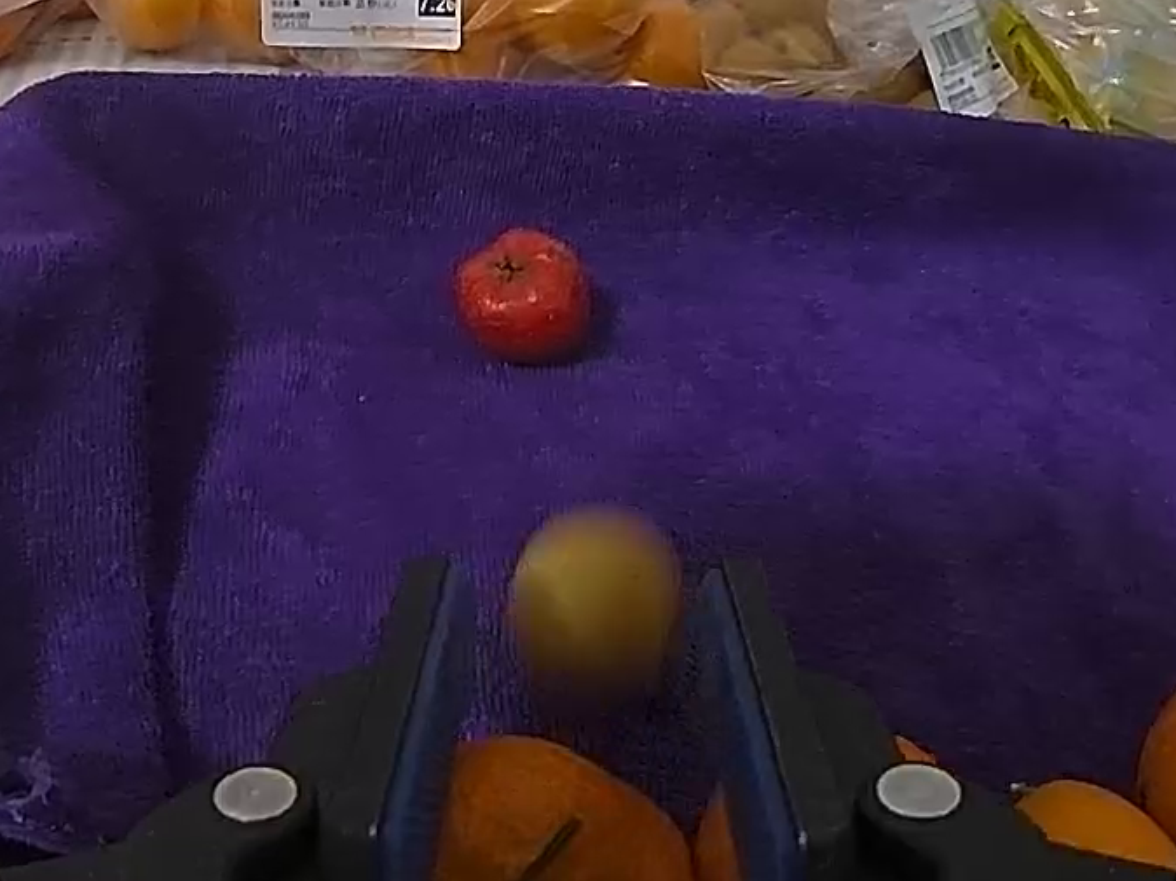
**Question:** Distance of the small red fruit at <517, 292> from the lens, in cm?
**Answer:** approx. 19.4 cm

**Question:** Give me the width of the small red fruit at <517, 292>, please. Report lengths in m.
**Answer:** approx. 0.025 m

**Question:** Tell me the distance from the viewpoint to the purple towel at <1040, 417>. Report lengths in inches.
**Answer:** approx. 8.6 in

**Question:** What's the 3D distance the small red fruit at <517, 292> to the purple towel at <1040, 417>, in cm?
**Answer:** approx. 11.8 cm

